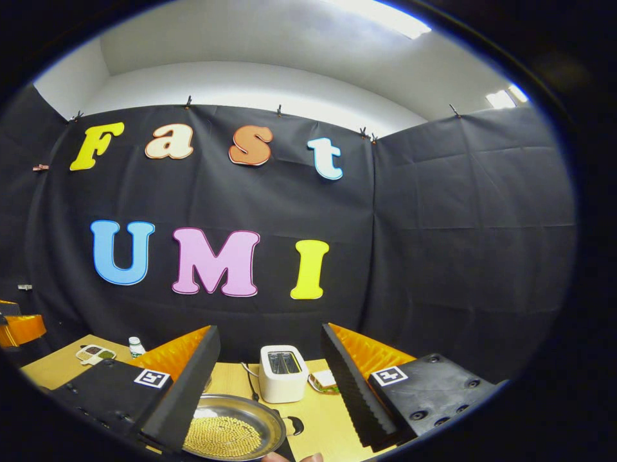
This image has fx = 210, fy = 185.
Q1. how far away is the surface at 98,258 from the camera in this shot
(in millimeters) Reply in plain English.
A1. The surface at 98,258 lies at roughly 548 millimeters from the camera.

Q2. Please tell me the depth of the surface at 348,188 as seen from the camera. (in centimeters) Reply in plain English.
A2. Along the camera's viewing axis, the surface at 348,188 is 111.9 centimeters out.

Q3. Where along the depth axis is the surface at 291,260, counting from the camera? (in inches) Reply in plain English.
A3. From the lens, the surface at 291,260 is about 36.3 inches away.

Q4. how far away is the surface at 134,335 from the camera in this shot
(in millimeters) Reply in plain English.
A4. The camera sees the surface at 134,335 at a depth of 589 millimeters.

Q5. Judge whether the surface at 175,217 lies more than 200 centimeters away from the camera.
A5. No.

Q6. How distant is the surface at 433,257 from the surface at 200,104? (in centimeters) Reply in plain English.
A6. Measured in 3D, the distance from the surface at 200,104 to the surface at 433,257 is 162.1 centimeters.

